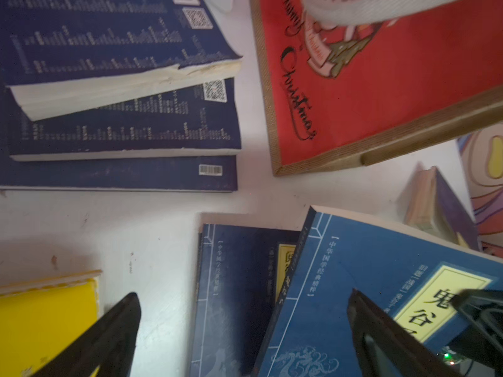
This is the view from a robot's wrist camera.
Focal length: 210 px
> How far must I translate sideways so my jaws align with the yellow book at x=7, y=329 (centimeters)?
14.3 cm to the left
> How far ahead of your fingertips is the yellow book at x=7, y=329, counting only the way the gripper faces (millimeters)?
15 mm
